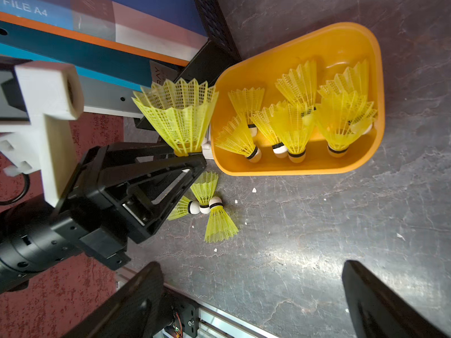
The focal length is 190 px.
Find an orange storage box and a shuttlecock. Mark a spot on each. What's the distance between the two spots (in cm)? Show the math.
Orange storage box: at (342, 44), depth ≈ 23.8 cm
Shuttlecock: at (179, 119), depth ≈ 14.5 cm
Gap in the image plane ≈ 20.2 cm
Depth gap = 23.8 − 14.5 = 9.3 cm
Distance = √(gap in the image plane² + depth gap²) = √(20.2² + 9.3²) = 22.2 cm
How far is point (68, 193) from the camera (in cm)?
13.8
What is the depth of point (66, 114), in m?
0.124
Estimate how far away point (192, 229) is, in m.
0.450
